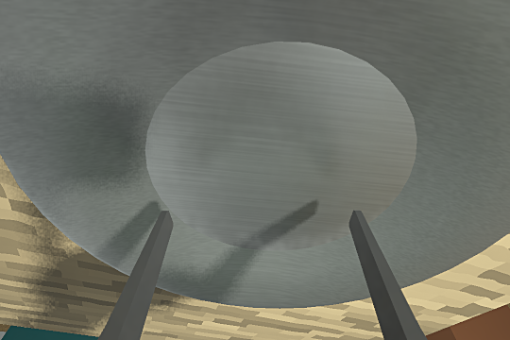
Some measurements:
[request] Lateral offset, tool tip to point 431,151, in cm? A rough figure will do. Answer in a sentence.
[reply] To be in line with point 431,151, the fingertips should slide 8 cm to the right.
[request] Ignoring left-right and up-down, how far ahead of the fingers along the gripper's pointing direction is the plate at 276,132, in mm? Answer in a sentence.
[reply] Moving straight along its axis, the tool tip reaches the level of the plate at 276,132 after 18 mm.
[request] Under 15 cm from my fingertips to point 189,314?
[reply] no
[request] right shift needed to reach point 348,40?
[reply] yes
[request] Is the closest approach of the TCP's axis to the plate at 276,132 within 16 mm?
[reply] no
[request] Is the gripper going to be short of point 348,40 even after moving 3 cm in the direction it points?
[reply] no
